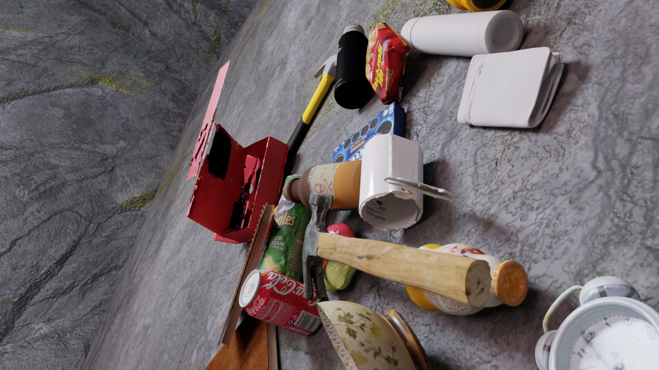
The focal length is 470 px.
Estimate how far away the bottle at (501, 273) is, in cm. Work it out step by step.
Opposite edges: (405, 285), (519, 304)
Physical size parallel to the image plane ≈ 10.0 cm
Size in the image = √((519 − 405)² + (304 − 285)²) = 116 px
Depth = focal length × physical size / size in the image = 470 × 10.0 / 116 = 40.5 cm
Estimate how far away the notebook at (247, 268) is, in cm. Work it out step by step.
Opposite edges: (271, 205), (225, 344)
Physical size parallel to the image plane ≈ 24.8 cm
Size in the image = √((271 − 225)² + (344 − 205)²) = 146 px
Depth = focal length × physical size / size in the image = 470 × 24.8 / 146 = 79.8 cm
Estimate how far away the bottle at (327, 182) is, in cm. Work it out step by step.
Opposite edges: (283, 188), (360, 184)
Physical size parallel to the image plane ≈ 11.0 cm
Size in the image = √((360 − 283)² + (188 − 184)²) = 77 px
Depth = focal length × physical size / size in the image = 470 × 11.0 / 77 = 67.1 cm
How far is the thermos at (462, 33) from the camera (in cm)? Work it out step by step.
Opposite edges: (403, 39), (523, 30)
Physical size parallel to the image plane ≈ 16.0 cm
Size in the image = √((523 − 403)² + (39 − 30)²) = 120 px
Depth = focal length × physical size / size in the image = 470 × 16.0 / 120 = 62.7 cm
